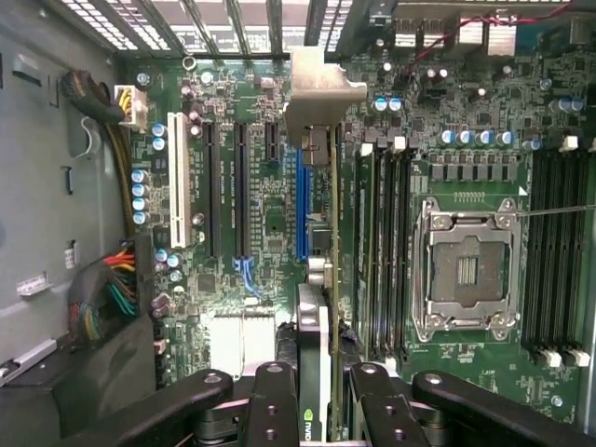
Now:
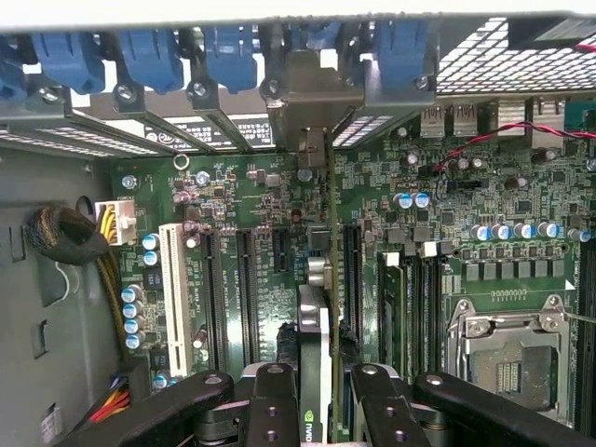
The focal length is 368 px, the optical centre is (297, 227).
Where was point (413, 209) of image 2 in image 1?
[388, 116]
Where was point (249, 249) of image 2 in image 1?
[244, 138]
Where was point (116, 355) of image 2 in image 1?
[124, 232]
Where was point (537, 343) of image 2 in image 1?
[492, 238]
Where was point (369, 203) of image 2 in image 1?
[350, 108]
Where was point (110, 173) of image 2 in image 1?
[127, 69]
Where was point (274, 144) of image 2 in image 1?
[270, 51]
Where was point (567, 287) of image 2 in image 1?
[520, 192]
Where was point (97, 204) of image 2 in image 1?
[116, 87]
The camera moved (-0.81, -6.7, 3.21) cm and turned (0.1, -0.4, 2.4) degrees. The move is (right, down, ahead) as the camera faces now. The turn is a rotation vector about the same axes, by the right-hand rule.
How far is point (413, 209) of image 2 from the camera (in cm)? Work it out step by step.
In image 1: (388, 116)
Lens distortion: small
Corrected for the turn = (388, 116) rotated by (-0.1, 0.4, -2.4) degrees = (386, 113)
Shift in y = 113 − 209 = -96 px
Pixels from centre = 113 − 227 = -114 px
Depth = (focal length × move down − pixels from centre × move ahead) ÷ shift = (368 × (-6.7) − (-114) × 3.21) ÷ (-96) = (-2465.6 − (-365.94)) ÷ (-96) = -2099.66 ÷ (-96) = 21.9 cm
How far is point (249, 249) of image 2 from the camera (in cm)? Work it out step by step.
In image 1: (244, 138)
Lens distortion: small
Corrected for the turn = (244, 138) rotated by (-0.1, 0.4, -2.4) degrees = (243, 141)
Shift in y = 141 − 249 = -108 px
Pixels from centre = 141 − 227 = -86 px
Depth = (focal length × move down − pixels from centre × move ahead) ÷ shift = (368 × (-6.7) − (-86) × 3.21) ÷ (-108) = (-2465.6 − (-276.06)) ÷ (-108) = -2189.54 ÷ (-108) = 20.3 cm
